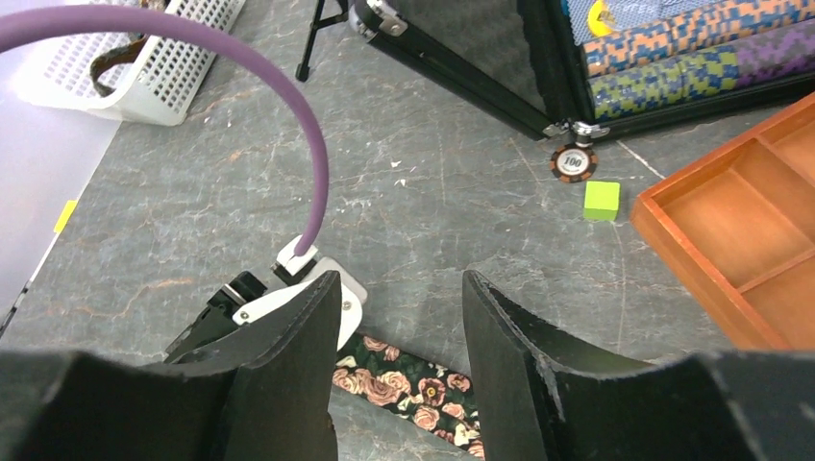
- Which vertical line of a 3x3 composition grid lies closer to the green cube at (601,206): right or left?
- right
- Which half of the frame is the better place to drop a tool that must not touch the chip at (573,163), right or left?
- left
